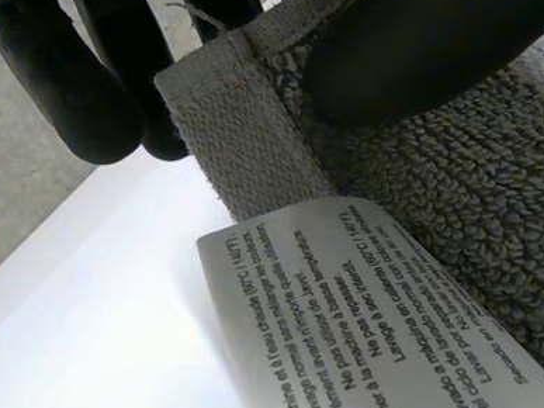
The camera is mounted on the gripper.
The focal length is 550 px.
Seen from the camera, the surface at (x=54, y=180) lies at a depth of 52.9 centimetres.
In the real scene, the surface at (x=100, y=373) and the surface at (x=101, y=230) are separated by 15.5 centimetres, point to point.
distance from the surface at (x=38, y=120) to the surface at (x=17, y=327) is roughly 22.5 centimetres
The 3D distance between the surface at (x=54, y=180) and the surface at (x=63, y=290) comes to 21.5 centimetres.
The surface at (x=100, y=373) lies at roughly 24.1 centimetres from the camera.
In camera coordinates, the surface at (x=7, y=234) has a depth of 52.5 centimetres.
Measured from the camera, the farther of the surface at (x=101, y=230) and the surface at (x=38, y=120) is the surface at (x=38, y=120).
